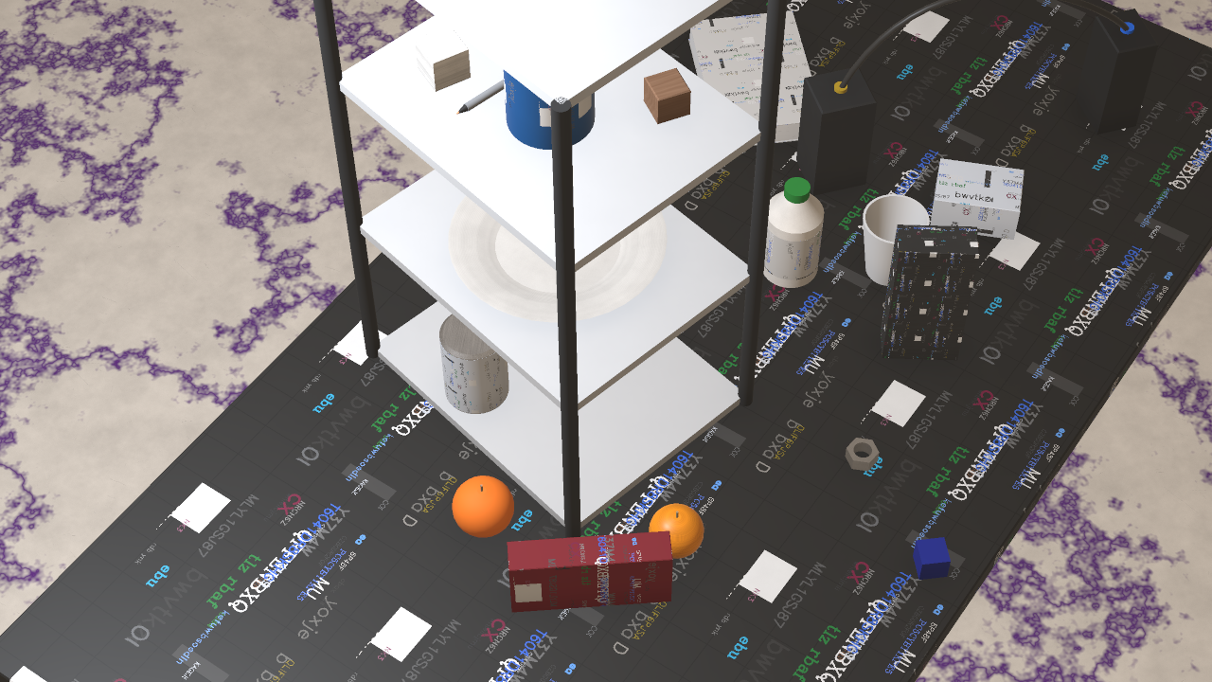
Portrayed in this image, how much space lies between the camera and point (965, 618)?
3.127 meters

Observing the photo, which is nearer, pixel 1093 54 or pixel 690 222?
pixel 690 222

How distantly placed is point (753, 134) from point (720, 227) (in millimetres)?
530

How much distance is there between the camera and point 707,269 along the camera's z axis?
7.466 ft

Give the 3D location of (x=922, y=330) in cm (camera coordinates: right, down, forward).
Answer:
(36.6, -1.3, 244.9)

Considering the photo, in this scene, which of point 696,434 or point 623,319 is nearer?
point 623,319

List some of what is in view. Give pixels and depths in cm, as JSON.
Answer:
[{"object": "nut", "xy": [864, 447], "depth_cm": 240.6}, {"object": "can", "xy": [471, 369], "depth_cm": 236.0}]

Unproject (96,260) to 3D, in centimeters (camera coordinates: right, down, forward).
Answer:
(-85.5, -13.4, 355.8)

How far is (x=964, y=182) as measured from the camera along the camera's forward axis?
2594 millimetres

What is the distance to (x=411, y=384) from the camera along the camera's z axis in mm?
2466

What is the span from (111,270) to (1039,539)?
5.172 ft

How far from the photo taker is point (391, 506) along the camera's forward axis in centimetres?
236.8

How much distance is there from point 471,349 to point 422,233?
0.467ft

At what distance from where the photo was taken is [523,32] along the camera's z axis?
6.129ft

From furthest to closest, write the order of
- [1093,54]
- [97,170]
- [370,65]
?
[97,170], [1093,54], [370,65]

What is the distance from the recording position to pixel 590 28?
1871 mm

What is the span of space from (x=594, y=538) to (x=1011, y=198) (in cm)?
71.8

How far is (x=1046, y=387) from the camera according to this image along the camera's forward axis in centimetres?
246.7
